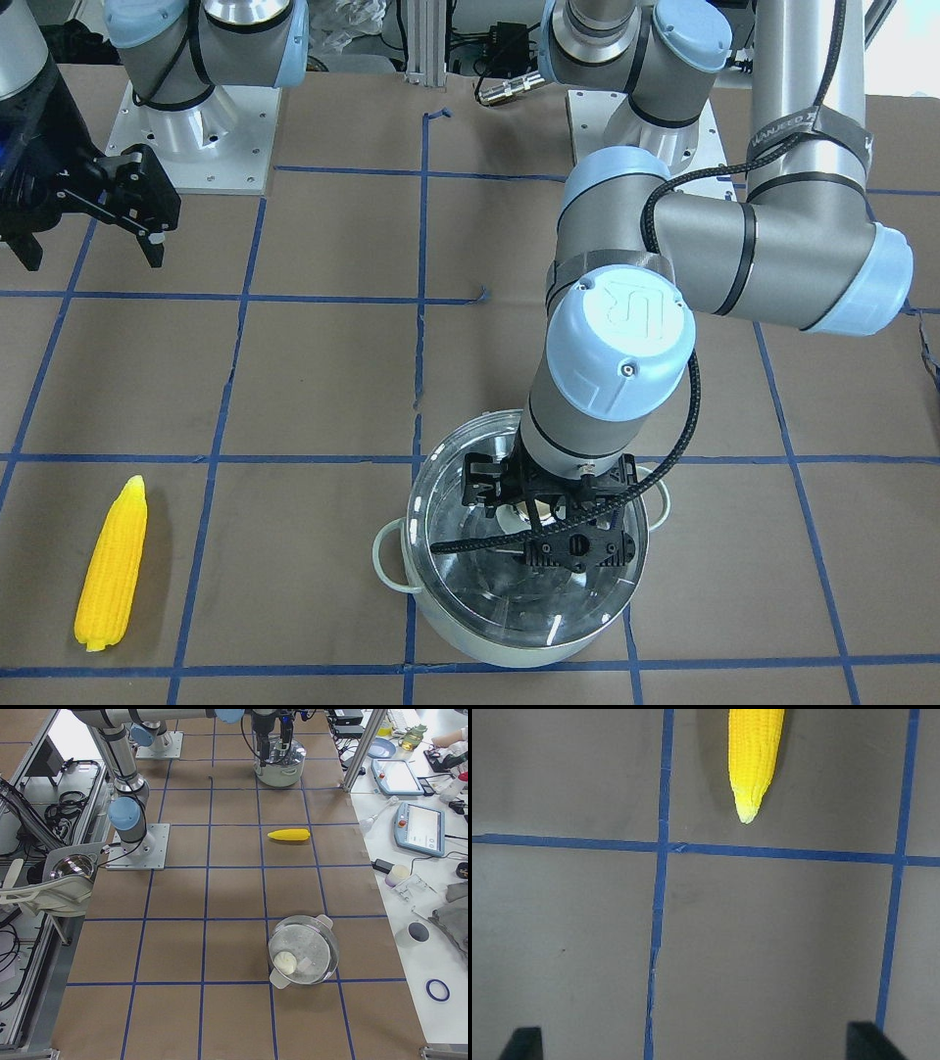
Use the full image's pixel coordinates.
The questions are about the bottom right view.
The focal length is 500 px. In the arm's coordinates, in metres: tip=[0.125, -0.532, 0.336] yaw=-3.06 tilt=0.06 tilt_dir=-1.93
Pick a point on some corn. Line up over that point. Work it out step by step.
Corn: at (758, 710)
Where the gripper would land: (661, 897)
Offset right in the image ≈ 0.086 m
Offset up in the image ≈ 0.169 m
Image right, in the arm's axes = (cos(yaw), sin(yaw)) = (cos(-3.06), sin(-3.06)) = (-0.997, -0.082)
Image up, in the arm's axes = (-sin(yaw), cos(yaw)) = (0.082, -0.997)
Move = offset right × image right + offset up × image up = 0.086 × (-0.997, -0.082) + 0.169 × (0.082, -0.997) = (-0.072, -0.176) m
Goal = tip + move = (0.125, -0.532) + (-0.072, -0.176) = (0.053, -0.708) m
Distance to move = √((-0.072)² + (-0.176)²) = 0.190 m
Lined up before moving (within 0.02 m)? 0.190 ≥ 0.02, so no
